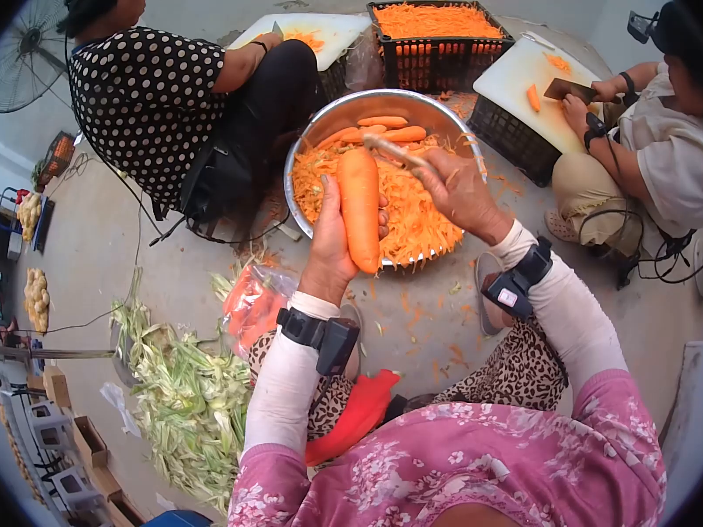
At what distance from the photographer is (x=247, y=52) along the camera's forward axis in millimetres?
426

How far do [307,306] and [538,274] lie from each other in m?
0.274

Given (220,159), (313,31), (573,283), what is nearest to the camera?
(573,283)

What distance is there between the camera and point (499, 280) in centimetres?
27.7

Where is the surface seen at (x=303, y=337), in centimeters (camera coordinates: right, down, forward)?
(-5.5, 8.7, 30.4)

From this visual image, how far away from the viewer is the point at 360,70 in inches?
30.30

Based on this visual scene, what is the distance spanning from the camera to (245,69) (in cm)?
44.3

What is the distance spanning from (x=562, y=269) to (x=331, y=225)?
28.1cm

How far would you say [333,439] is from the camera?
34.6 cm

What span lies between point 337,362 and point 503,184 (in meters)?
0.802

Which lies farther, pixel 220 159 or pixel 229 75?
pixel 220 159

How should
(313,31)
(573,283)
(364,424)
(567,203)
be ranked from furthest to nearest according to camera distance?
(313,31) > (567,203) > (364,424) > (573,283)

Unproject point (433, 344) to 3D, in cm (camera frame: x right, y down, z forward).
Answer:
(23.7, 23.3, 72.9)

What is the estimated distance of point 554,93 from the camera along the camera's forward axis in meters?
0.477

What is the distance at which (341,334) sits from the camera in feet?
0.932

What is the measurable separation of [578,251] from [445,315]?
582 millimetres

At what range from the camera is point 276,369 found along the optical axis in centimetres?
29.7

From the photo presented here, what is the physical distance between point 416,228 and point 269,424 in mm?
523

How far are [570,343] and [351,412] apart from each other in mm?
331

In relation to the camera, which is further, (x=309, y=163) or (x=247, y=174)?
(x=309, y=163)

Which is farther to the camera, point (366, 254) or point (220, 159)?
point (220, 159)

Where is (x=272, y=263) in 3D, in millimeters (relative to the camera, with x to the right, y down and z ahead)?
(-252, 0, 838)

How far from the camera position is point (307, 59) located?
1.665 feet
